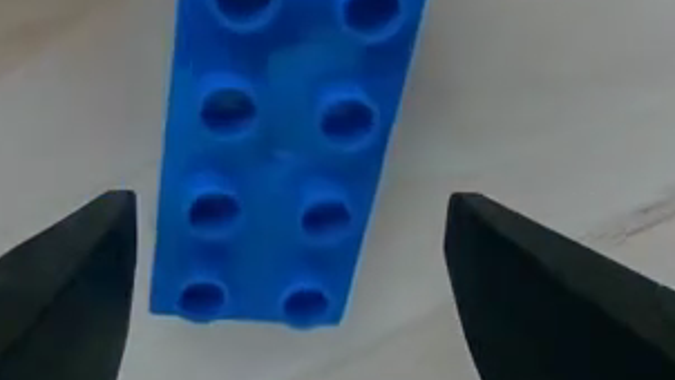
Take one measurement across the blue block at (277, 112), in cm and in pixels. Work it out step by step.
Real size ≈ 3.1 cm
Opposite edges: (168, 101), (395, 125)
Size in the image = √((395 - 168)² + (125 - 101)²) = 228 px
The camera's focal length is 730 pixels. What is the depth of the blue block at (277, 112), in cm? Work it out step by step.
Depth = focal length × real size / size in the image = 730 × 3.1 / 228 = 9.9 cm
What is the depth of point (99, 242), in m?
0.086
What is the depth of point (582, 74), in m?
0.124
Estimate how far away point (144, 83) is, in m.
0.120
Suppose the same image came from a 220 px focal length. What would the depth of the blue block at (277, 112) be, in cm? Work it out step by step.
Depth = focal length × real size / size in the image = 220 × 3.1 / 228 = 3.0 cm
